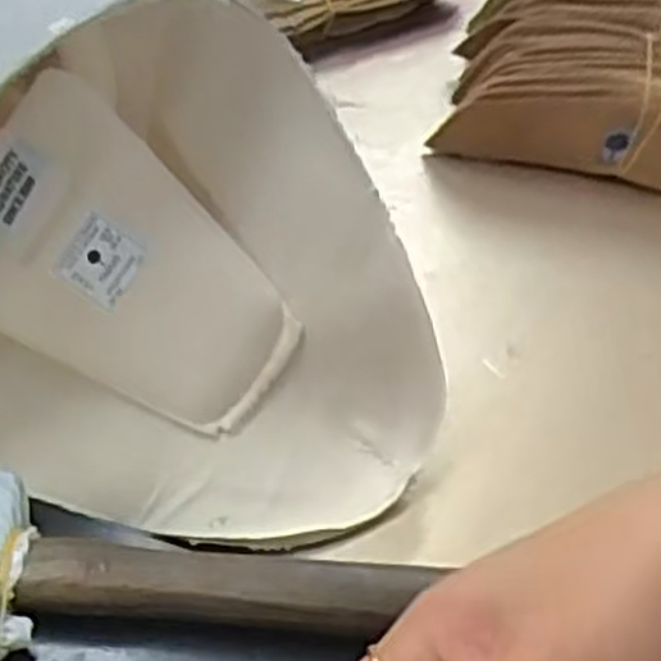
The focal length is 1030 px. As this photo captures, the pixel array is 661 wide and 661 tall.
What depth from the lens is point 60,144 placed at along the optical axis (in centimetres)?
37.8

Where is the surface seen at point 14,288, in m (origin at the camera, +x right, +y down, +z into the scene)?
(-0.116, -0.016, 0.372)

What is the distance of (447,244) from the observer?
55.4cm

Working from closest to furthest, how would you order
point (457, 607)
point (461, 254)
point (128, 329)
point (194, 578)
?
point (457, 607) → point (194, 578) → point (128, 329) → point (461, 254)

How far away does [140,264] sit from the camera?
1.254 ft

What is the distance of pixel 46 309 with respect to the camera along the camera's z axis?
1.237 feet

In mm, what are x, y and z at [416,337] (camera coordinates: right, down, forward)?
(34, 4, 425)

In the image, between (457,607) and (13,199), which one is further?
(13,199)

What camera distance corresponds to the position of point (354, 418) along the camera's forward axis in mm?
433

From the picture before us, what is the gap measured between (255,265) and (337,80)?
281mm

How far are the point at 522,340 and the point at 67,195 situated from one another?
237mm

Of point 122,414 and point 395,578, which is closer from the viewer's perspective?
point 395,578

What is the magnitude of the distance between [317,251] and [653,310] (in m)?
0.214

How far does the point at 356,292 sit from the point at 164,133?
97 mm

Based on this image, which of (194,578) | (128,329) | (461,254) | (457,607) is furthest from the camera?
(461,254)

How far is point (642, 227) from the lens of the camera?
59.0 cm

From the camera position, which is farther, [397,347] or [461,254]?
[461,254]

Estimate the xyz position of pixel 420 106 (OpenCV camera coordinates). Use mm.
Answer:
(51, -130, 649)

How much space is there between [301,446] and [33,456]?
0.111 meters

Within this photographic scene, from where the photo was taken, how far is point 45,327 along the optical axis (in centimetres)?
37.8

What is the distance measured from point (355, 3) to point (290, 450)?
0.351 meters

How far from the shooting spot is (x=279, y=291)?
16.21 inches

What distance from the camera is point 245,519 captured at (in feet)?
1.321
